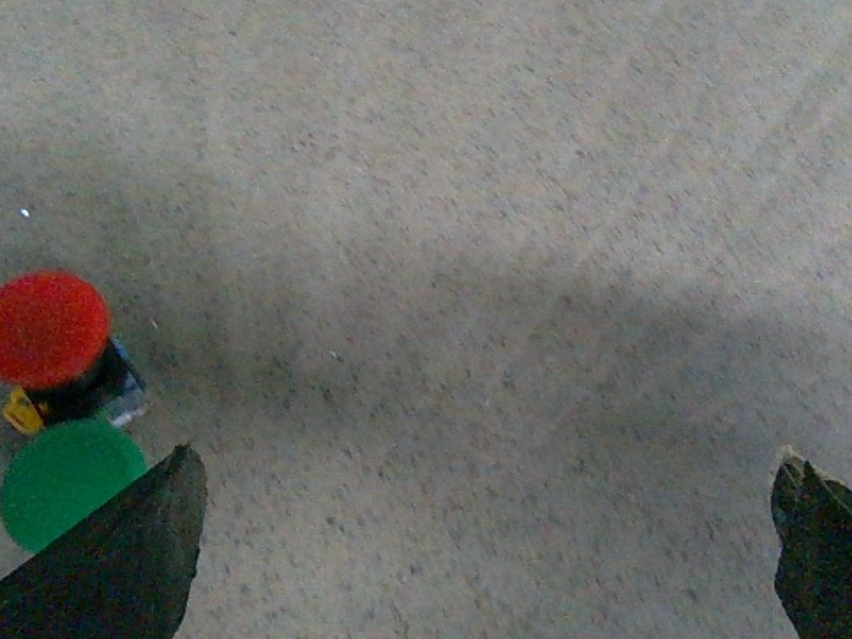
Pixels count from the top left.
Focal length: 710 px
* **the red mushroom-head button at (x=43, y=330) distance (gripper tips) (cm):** 13.8
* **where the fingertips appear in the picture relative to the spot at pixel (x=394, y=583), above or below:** above
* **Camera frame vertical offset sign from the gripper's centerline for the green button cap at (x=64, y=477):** down
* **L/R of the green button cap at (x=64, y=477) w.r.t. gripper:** left
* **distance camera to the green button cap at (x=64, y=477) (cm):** 17.6
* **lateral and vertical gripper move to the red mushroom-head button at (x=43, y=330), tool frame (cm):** left: 10.9, down: 2.4
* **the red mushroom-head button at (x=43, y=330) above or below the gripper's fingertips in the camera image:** above
